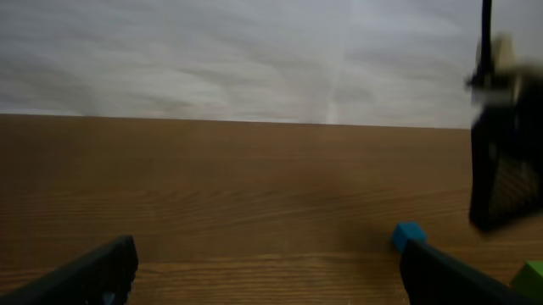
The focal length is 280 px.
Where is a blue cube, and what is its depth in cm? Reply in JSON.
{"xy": [408, 231], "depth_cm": 33.2}
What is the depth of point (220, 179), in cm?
43.4
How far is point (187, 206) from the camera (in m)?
0.373
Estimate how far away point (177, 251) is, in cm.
30.8
